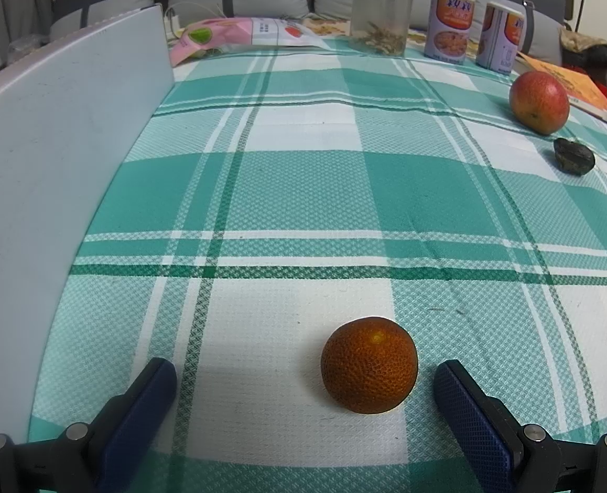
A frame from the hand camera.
What's the range from the camera to the surface at (x=235, y=187) (inches)? Use a full sentence.
The distance between the lens and the surface at (x=235, y=187) is 7.0in.
Can you tell if the surface at (x=322, y=422) is closer to the camera than the surface at (x=328, y=239)? (yes/no)
yes
how far away is the surface at (x=457, y=164) from the camera in this shot
Use inches. Use a full sentence.
The distance between the lens and the surface at (x=457, y=164) is 7.8in.
Tell me which of the surface at (x=196, y=262) and the surface at (x=329, y=63) sits nearer to the lens. Use a full sentence.
Comparing the surface at (x=196, y=262) and the surface at (x=329, y=63), the smaller distance from the camera belongs to the surface at (x=196, y=262).
Camera distance of the surface at (x=346, y=288) (inches)? Use a full sentence.
The z-distance from the camera to the surface at (x=346, y=288) is 5.2in.
